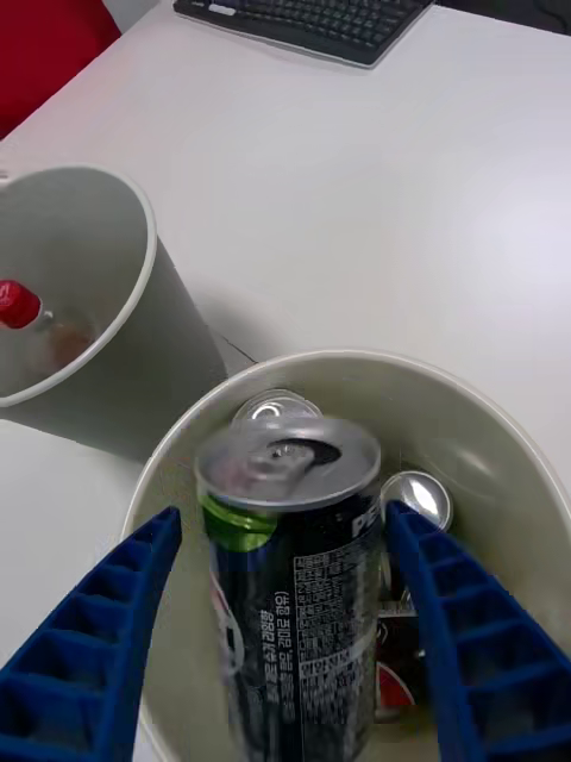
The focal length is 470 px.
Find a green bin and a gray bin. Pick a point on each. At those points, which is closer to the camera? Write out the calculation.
Green bin: pixel (477, 405), depth ≈ 22.6 cm
Gray bin: pixel (119, 358), depth ≈ 30.8 cm
Comparison: 22.6 < 30.8
Answer: green bin
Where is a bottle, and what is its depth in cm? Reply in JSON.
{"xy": [18, 304], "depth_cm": 34.5}
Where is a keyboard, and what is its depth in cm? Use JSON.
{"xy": [309, 18], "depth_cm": 72.9}
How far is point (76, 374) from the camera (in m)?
0.287
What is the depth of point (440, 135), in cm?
59.1
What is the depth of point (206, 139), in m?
0.687
